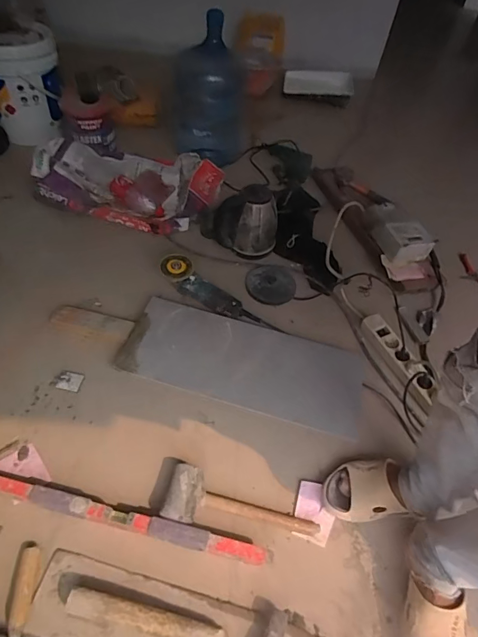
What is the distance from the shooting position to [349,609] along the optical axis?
775mm

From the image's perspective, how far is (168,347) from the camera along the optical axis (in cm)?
103.1

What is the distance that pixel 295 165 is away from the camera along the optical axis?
66.91 inches

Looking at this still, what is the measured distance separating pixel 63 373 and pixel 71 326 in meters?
0.123

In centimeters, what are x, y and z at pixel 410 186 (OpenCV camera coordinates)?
(84.7, -65.4, 206.2)

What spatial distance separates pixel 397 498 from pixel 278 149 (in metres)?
1.416

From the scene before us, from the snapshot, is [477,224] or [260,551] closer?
[260,551]

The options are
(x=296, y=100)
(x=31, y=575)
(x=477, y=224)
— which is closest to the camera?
(x=31, y=575)

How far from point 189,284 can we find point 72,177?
0.548 meters

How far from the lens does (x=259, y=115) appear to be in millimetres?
1933

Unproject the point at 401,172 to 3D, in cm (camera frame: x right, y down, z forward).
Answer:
(81.2, -73.0, 208.6)

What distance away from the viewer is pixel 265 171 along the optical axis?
1.647 metres

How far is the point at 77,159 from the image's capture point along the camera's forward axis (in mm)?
1422

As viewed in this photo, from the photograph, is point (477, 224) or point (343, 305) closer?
point (343, 305)

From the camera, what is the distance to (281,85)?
2177 millimetres

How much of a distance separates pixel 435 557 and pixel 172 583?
46.9cm

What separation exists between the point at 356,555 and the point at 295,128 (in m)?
1.832

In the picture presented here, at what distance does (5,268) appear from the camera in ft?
3.778

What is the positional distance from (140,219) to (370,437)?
0.940 meters

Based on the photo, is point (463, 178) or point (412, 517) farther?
point (463, 178)

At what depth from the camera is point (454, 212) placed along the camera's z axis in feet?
6.411

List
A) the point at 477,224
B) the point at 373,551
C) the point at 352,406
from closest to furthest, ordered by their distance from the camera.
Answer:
1. the point at 373,551
2. the point at 352,406
3. the point at 477,224

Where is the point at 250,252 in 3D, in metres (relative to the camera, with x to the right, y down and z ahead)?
(0.036, -0.209, 1.316)
